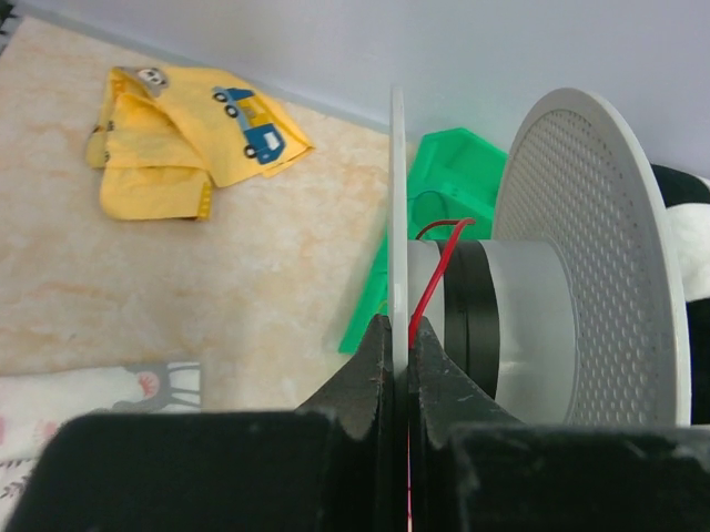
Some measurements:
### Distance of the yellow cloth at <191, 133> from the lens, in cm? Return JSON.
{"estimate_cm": 54.7}

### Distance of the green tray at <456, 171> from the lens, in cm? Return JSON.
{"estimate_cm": 73.3}

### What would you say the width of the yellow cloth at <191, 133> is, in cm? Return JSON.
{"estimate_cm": 25.4}

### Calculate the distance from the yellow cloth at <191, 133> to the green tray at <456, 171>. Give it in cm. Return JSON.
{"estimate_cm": 37.4}

